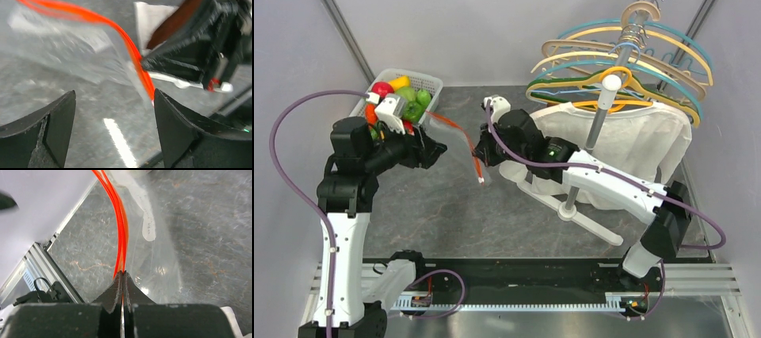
The side-to-side move that centers the gripper on the zip-top bag at (56, 46) is 15.5 cm to the left.
Only counting the approach direction, the zip-top bag at (56, 46) is forward of the fingertip plane by 28.6 cm.
